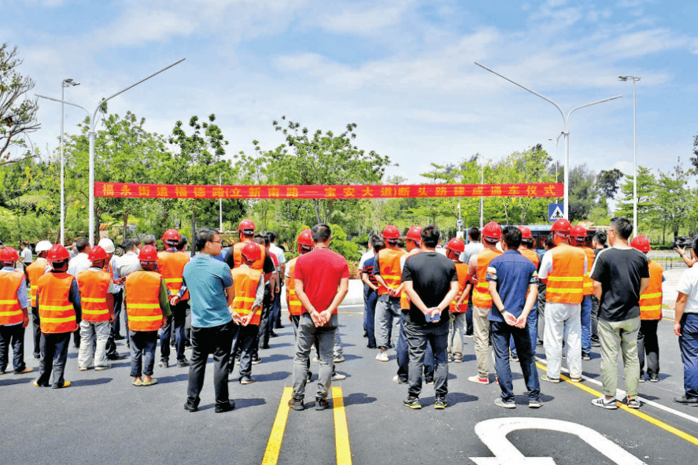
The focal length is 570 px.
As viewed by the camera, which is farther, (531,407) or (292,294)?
(292,294)

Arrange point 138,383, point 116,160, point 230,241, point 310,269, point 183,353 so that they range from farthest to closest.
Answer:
point 230,241 → point 116,160 → point 183,353 → point 138,383 → point 310,269

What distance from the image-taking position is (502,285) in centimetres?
621

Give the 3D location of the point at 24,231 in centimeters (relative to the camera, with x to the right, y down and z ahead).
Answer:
(-2594, -6, 4500)

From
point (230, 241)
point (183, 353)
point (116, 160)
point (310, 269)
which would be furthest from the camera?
point (230, 241)

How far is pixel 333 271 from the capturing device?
5.88 meters

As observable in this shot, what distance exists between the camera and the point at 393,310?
876 centimetres

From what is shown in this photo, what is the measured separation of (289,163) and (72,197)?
48.3 feet

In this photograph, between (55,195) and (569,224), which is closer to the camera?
(569,224)

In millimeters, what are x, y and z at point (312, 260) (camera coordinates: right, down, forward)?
(-387, 296, 5929)

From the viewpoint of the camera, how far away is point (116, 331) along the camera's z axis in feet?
33.0

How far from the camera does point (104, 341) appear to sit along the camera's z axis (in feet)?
26.1

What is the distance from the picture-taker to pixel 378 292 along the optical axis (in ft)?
29.4

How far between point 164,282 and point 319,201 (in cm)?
3038

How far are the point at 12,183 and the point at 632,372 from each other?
67.3 m

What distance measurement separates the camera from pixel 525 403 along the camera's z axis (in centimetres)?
616

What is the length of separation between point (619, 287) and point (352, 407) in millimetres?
3088

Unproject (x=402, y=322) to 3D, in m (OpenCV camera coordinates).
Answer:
(0.66, 1.11, 7.00)

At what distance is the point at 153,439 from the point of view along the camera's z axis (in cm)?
499

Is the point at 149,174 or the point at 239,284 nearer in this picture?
the point at 239,284

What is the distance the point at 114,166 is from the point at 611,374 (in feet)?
114

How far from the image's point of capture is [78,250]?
8.94 m

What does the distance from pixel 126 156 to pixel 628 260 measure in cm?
3442
